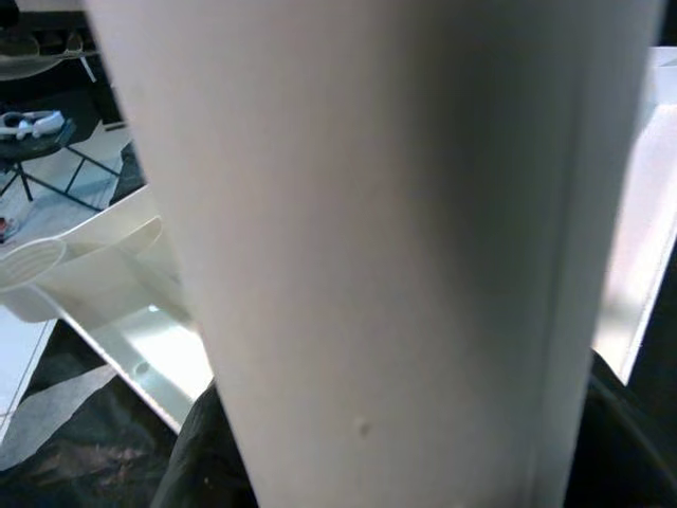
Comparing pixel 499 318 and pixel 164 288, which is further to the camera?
pixel 164 288

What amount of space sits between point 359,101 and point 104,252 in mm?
259

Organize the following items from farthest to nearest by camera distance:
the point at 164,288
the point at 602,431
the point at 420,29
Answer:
the point at 164,288 → the point at 602,431 → the point at 420,29

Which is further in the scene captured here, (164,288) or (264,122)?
(164,288)

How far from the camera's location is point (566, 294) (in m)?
0.054

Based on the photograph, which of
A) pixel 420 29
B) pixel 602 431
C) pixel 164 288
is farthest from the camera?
pixel 164 288

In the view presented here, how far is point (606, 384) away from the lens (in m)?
0.066

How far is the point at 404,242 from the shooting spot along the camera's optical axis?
0.149 ft

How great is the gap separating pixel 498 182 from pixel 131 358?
21.0 centimetres

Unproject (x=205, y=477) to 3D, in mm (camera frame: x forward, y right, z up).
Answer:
(58, -18, -31)

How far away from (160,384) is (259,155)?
0.184 m

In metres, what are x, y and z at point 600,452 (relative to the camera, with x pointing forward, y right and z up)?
(0.061, 0.038, -0.029)

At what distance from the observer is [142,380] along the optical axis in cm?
19.6

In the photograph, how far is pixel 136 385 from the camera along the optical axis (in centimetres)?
19.3

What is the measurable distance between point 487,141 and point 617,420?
48mm

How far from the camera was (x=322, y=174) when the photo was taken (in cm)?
4.4

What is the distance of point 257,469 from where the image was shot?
61 millimetres

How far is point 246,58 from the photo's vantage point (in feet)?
0.138

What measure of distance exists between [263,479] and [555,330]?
0.045 meters

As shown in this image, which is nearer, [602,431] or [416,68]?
[416,68]

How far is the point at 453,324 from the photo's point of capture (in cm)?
4.9

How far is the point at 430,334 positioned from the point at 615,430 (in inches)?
1.39

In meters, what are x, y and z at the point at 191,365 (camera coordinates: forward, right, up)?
(0.209, -0.072, -0.057)
